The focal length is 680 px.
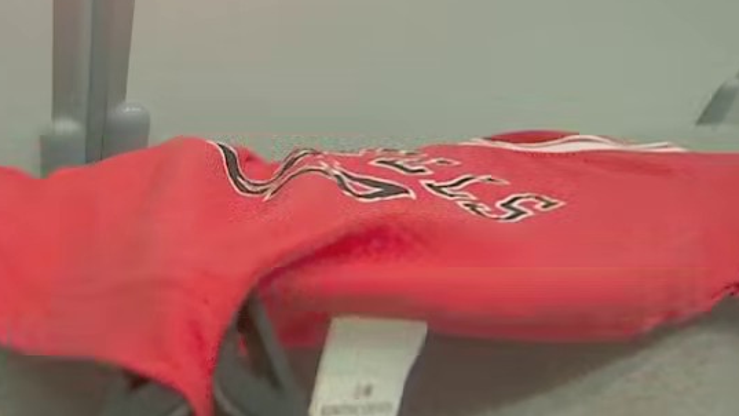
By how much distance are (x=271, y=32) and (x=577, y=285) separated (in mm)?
472

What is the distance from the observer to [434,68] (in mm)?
771

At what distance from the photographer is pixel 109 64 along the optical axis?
0.541 meters

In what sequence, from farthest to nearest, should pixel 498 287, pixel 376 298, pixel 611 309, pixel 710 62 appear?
1. pixel 710 62
2. pixel 611 309
3. pixel 498 287
4. pixel 376 298

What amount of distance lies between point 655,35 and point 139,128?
0.659 metres

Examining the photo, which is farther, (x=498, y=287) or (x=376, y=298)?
(x=498, y=287)

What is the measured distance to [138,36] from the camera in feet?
1.818

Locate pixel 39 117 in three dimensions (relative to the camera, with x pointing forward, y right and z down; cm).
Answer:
(52.4, -27.3, -8.0)

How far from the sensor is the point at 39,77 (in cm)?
50.4

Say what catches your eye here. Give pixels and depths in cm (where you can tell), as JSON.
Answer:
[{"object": "white label", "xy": [361, 382]}, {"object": "jersey", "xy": [472, 237], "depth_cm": 20.4}]

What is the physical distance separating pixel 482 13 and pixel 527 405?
0.591 meters

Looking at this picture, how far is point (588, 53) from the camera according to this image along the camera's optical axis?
0.894 metres

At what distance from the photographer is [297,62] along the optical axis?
66.5cm

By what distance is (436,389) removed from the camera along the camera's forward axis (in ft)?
0.746

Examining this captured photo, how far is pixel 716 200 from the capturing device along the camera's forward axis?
0.311 metres

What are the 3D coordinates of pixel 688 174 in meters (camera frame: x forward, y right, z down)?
(0.320, 0.128, -0.013)

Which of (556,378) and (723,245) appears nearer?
(556,378)

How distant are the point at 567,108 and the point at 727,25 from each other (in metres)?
0.246
